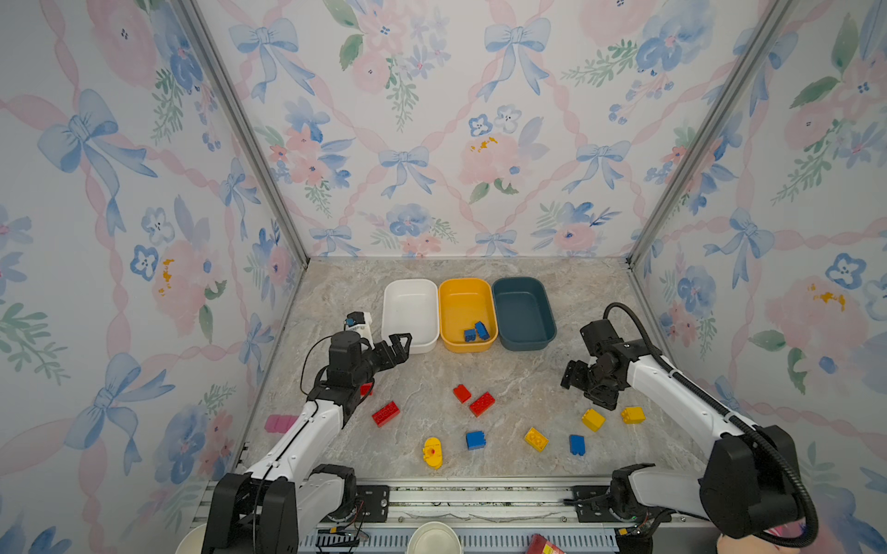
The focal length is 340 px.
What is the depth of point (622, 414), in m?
0.876
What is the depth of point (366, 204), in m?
1.099
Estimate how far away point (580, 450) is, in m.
0.824
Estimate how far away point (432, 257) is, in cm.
126.7
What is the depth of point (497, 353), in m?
1.000
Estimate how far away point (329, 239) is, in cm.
120.7
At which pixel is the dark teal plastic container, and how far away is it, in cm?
(525, 318), 106.6 cm
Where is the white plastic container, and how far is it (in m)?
(404, 300), 1.142 m
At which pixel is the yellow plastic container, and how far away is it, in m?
(467, 316), 1.060 m
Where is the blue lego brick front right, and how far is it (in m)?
(577, 442), 0.842 m
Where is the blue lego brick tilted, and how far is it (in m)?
(482, 333), 1.002 m
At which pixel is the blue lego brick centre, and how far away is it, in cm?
(475, 440), 84.3 cm
